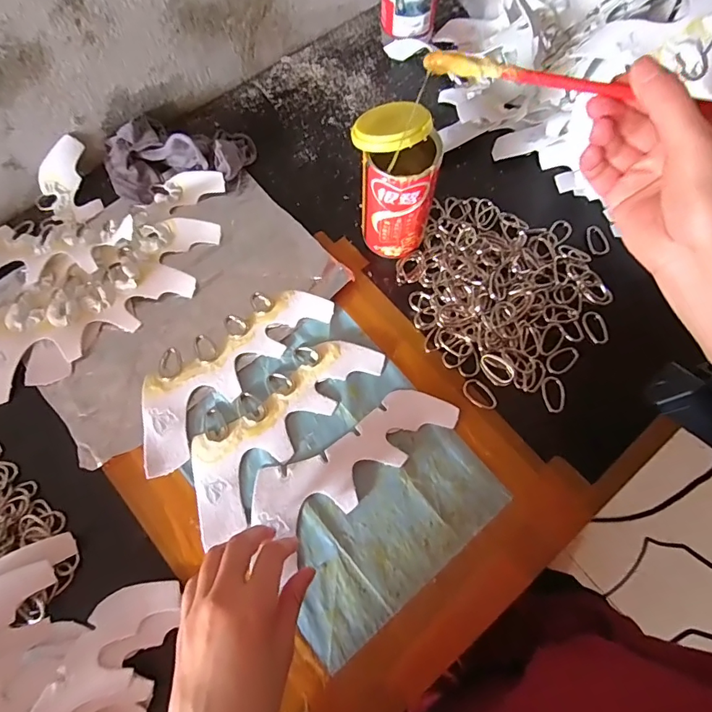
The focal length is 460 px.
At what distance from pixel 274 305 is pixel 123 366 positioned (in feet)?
0.503

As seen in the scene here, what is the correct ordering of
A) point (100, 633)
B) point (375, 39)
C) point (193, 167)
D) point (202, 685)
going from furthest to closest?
point (375, 39)
point (193, 167)
point (100, 633)
point (202, 685)

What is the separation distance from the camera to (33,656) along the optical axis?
1.128 feet

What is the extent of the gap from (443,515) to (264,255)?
0.305 m

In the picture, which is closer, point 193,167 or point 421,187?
point 421,187

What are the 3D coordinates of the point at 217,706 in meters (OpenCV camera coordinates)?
(-0.076, 0.192, 0.250)

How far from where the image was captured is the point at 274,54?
1.815ft

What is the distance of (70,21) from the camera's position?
15.80 inches

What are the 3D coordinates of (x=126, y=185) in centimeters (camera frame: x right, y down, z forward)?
(-24.6, -18.3, 49.0)

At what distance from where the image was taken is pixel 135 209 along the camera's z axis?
48.1 centimetres

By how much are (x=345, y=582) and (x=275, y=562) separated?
0.292 feet

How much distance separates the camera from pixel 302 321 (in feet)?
1.463

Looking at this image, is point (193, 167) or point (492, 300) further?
point (193, 167)

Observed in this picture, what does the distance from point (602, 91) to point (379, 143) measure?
16.2 centimetres

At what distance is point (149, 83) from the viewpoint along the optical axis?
1.596ft

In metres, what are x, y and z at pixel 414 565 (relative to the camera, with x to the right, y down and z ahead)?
(0.048, 0.172, 0.376)

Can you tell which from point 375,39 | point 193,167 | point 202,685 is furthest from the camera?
point 375,39

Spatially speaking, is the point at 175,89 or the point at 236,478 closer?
the point at 236,478

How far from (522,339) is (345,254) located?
7.62 inches

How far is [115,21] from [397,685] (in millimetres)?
621

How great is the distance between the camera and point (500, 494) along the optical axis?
1.296 ft

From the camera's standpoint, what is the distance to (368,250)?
0.473 metres

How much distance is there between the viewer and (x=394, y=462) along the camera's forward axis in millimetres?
398
